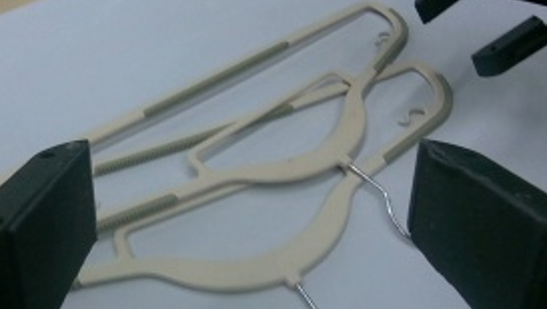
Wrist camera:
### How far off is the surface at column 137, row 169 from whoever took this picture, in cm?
The z-distance from the camera to the surface at column 137, row 169 is 27 centimeters.

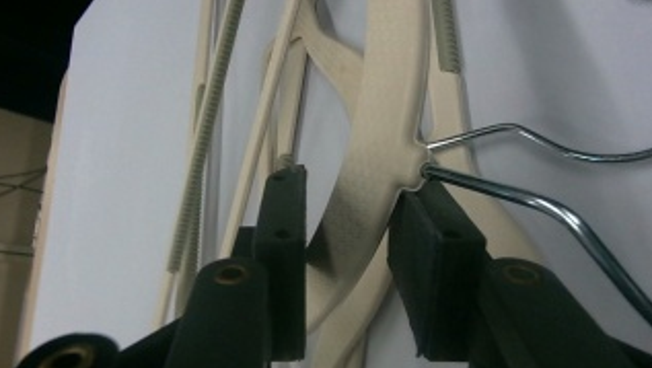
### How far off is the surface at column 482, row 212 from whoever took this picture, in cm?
The z-distance from the camera to the surface at column 482, row 212 is 12 centimeters.

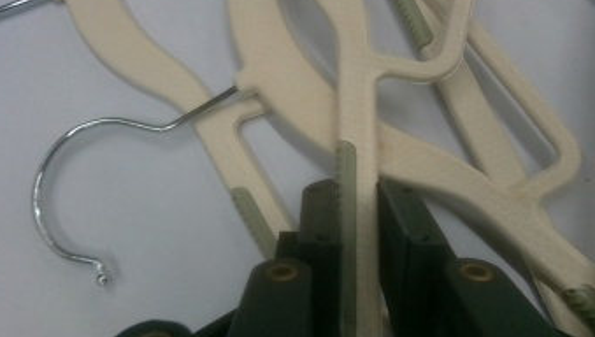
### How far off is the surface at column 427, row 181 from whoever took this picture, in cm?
The z-distance from the camera to the surface at column 427, row 181 is 9 centimeters.

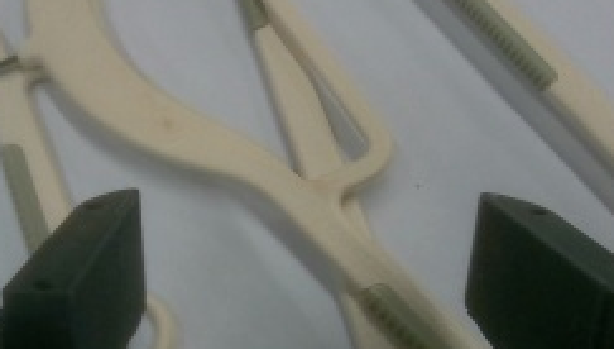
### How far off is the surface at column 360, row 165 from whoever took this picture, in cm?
The z-distance from the camera to the surface at column 360, row 165 is 15 centimeters.

